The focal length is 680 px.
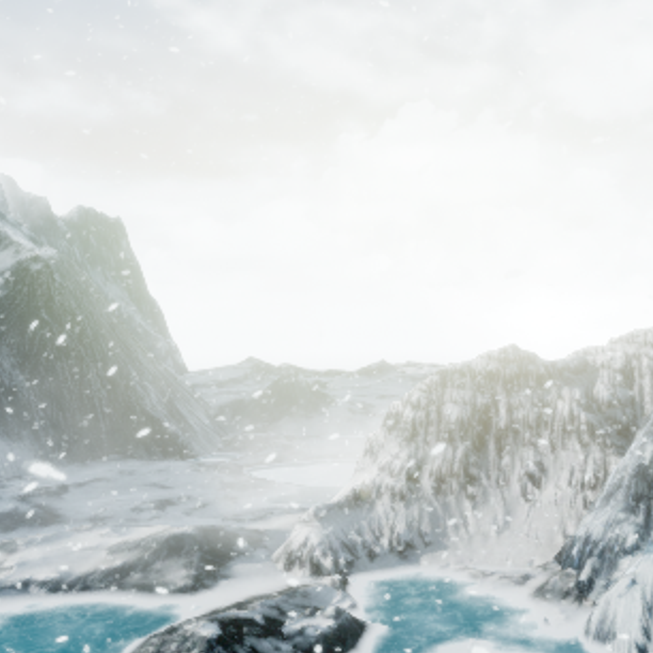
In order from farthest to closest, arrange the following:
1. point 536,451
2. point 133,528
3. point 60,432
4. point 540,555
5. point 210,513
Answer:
point 60,432 > point 210,513 > point 133,528 > point 536,451 > point 540,555

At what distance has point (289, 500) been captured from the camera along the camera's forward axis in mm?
27084

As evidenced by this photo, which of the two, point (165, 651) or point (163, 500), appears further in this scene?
point (163, 500)

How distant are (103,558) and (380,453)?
7.62 meters

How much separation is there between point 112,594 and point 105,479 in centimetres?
1335

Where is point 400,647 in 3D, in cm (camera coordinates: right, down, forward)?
(159, 593, 1401)

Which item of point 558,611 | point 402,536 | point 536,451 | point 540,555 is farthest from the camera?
point 536,451

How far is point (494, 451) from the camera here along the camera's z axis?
20392mm

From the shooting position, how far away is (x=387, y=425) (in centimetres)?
2243

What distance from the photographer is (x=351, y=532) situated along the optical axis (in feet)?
61.8

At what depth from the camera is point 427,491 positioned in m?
20.0

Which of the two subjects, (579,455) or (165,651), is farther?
(579,455)

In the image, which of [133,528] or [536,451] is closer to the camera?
[536,451]

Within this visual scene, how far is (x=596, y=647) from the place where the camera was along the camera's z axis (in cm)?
1265

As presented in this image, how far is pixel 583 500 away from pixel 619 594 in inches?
226

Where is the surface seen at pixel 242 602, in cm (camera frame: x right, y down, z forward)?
(-146, 547, 1564)

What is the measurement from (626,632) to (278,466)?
23645 millimetres

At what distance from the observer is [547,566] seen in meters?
16.1

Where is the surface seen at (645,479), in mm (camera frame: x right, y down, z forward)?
(7835, 3696, 16233)

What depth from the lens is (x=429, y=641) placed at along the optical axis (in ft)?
46.3

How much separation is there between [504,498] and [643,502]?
432cm

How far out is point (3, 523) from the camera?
24024mm

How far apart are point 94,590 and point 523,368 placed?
42.1 feet
